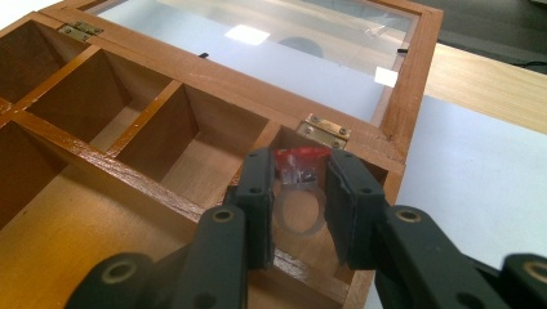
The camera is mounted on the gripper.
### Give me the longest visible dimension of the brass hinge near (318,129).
It measures roughly 0.025m.

